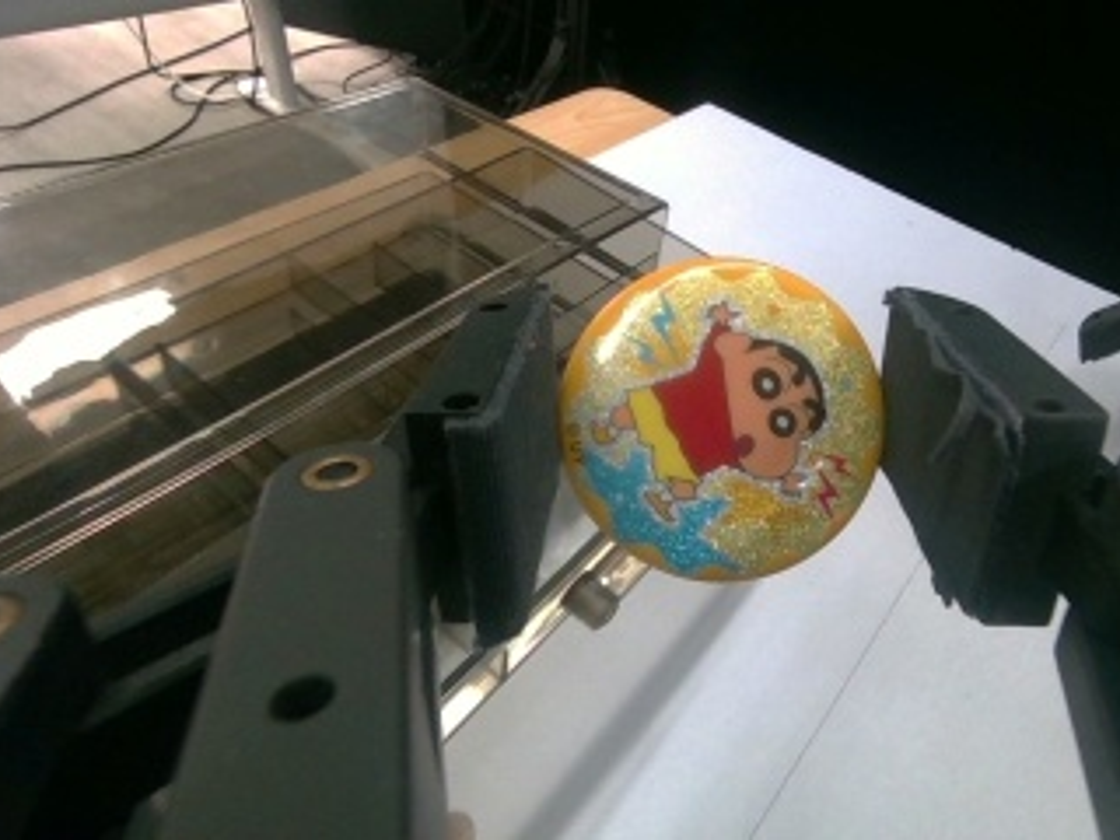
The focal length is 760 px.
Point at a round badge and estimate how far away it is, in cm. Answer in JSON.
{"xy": [722, 407], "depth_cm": 9.3}
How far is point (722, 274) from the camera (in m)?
0.094
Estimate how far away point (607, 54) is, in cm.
157.9
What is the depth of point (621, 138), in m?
0.556
